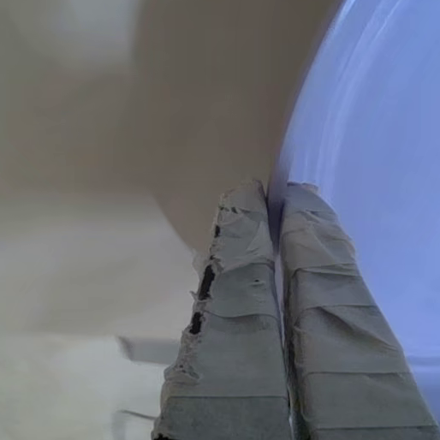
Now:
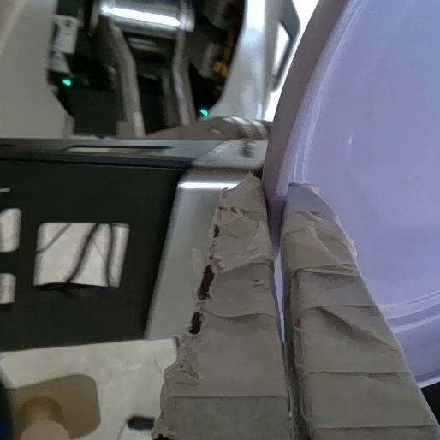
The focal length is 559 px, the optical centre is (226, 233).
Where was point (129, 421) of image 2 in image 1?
out of view
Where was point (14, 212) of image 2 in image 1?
out of view
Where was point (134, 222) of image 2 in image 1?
out of view
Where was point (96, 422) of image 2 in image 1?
out of view
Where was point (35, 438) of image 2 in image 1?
out of view
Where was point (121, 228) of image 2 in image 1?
out of view
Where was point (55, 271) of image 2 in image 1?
out of view
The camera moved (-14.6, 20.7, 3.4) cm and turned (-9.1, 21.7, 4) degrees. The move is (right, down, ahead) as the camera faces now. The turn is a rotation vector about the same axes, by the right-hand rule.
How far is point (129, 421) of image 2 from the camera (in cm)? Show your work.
Match in image 1: out of view, so can't triangulate
Depth by eye ≈ 199.5 cm
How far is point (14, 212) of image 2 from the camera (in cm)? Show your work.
Match in image 1: out of view, so can't triangulate
Depth by eye ≈ 33.8 cm
